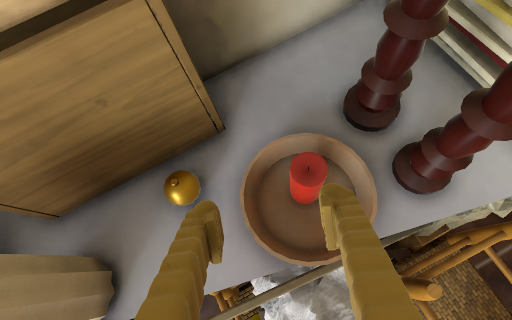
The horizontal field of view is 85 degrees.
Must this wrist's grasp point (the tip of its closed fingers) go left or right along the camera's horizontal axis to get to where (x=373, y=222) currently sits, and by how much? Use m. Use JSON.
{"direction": "right", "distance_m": 0.132}

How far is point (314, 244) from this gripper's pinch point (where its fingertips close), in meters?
0.170

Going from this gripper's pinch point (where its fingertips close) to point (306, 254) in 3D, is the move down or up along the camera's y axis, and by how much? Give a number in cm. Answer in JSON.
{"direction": "down", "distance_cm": 7.4}

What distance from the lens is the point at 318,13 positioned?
0.488 metres

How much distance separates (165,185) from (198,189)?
0.045m

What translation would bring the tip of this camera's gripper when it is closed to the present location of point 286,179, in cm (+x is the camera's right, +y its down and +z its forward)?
(3.2, -1.9, 17.8)

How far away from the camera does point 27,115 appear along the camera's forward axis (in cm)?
26.0

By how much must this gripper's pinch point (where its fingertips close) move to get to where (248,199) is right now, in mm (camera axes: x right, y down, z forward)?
(-22, 7, 156)

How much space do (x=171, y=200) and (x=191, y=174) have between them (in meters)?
0.044

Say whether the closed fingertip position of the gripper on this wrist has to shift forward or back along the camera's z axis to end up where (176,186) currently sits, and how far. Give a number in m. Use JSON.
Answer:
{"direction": "forward", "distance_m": 0.147}

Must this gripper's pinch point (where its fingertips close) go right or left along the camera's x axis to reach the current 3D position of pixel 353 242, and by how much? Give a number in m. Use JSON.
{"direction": "right", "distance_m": 0.035}

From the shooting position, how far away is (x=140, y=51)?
0.261 meters

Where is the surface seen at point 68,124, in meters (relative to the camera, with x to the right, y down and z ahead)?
(-0.194, -0.037, 0.292)

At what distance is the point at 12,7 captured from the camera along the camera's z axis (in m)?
0.200

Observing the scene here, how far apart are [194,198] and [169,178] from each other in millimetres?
44

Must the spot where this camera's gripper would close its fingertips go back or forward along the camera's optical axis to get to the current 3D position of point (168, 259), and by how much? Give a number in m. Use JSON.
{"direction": "back", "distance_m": 0.081}

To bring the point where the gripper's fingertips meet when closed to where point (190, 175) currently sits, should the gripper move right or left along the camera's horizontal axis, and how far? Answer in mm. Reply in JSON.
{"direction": "left", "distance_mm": 102}

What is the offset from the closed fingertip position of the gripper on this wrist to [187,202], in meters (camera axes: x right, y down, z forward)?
(-0.106, 0.012, 0.159)

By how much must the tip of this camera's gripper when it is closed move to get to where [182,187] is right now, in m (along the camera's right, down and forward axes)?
(-0.110, -0.010, 0.147)

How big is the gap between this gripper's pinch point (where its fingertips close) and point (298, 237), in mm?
165
